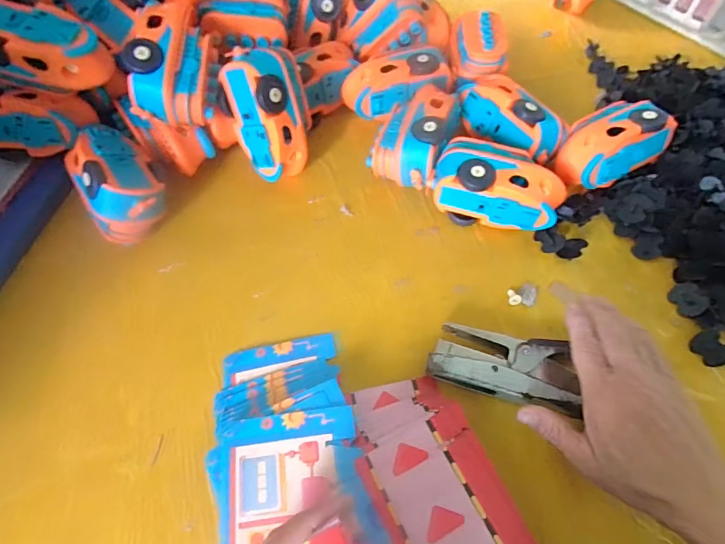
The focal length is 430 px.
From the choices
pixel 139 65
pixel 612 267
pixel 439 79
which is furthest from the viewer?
pixel 439 79

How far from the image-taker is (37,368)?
1.355ft

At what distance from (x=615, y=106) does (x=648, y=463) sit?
417mm

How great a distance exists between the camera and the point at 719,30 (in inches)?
24.77

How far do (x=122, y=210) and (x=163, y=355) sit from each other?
0.151 meters

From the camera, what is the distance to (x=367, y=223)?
0.499m

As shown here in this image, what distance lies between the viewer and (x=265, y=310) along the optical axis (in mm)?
450

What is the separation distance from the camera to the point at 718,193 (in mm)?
469

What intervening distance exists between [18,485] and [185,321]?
190mm

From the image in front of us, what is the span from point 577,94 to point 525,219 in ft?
0.923

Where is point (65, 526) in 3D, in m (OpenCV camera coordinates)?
(-0.248, 0.212, 0.359)

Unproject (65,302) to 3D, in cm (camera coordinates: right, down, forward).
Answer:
(-30.5, 3.2, 44.2)

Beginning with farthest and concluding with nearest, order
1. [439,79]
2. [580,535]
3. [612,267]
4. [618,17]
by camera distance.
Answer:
[618,17], [439,79], [612,267], [580,535]

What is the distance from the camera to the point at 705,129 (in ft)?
1.724

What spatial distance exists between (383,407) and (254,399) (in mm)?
118

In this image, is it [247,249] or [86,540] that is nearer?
[86,540]

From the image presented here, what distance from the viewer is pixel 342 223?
50.2cm

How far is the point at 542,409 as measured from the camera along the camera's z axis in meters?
0.354

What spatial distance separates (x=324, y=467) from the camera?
0.340 meters

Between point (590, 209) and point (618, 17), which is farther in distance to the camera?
point (618, 17)

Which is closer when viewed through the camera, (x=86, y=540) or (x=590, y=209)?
(x=86, y=540)

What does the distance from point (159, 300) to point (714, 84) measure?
2.478ft

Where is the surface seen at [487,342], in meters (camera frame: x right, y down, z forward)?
(0.119, 0.066, 0.407)
